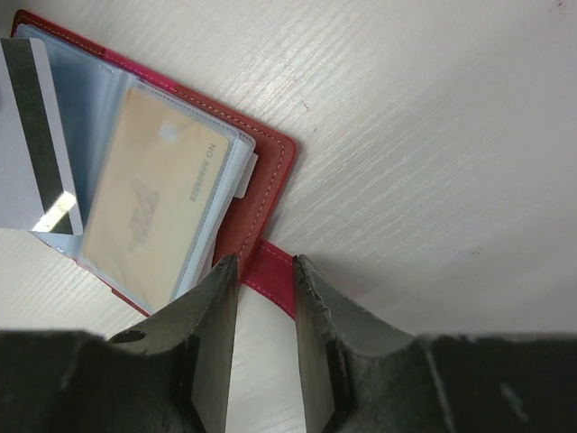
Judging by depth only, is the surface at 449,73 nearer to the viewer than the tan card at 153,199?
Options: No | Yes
Yes
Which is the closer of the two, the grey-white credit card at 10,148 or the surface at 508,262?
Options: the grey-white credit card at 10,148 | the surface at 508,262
the surface at 508,262
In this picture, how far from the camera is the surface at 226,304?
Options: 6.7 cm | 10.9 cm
10.9 cm
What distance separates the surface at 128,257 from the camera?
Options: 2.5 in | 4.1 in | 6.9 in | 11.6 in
6.9 in
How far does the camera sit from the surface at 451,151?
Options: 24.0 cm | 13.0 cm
13.0 cm
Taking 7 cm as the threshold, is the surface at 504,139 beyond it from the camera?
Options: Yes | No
Yes
